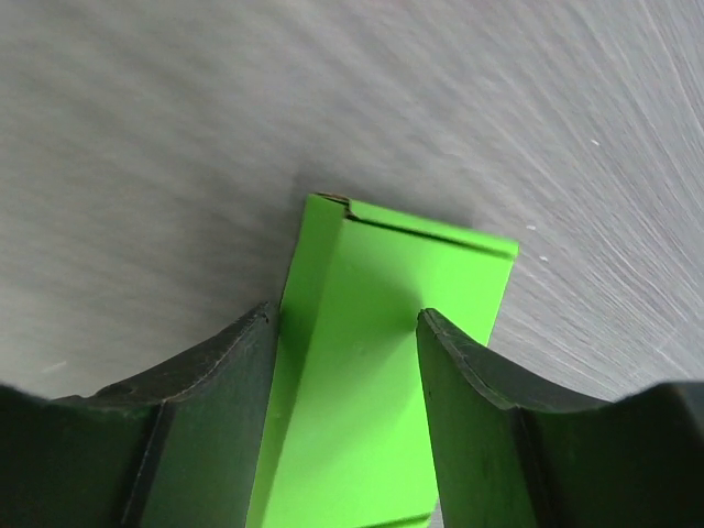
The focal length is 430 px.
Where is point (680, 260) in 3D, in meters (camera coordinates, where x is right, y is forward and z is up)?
(0.228, 0.297, 0.002)

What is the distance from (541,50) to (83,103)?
174 mm

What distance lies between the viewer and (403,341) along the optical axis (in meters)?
0.152

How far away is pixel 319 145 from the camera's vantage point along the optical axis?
14.4 centimetres

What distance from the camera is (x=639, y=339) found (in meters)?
0.297

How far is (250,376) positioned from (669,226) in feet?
0.953

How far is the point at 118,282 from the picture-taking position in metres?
0.124

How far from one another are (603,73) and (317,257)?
0.174 m

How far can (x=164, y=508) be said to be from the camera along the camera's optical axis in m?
0.066

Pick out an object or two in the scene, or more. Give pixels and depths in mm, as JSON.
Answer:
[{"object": "paper box", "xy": [385, 329], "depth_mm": 147}]

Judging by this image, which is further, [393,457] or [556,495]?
[393,457]

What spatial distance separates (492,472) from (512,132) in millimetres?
154

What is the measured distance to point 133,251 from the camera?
0.124 metres

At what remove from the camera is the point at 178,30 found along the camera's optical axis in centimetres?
11.5

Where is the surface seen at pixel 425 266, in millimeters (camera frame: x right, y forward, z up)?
(24, 147, -1)

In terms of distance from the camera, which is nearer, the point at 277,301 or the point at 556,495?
the point at 556,495

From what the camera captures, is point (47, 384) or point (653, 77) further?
point (653, 77)

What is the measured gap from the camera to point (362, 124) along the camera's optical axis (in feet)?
0.491
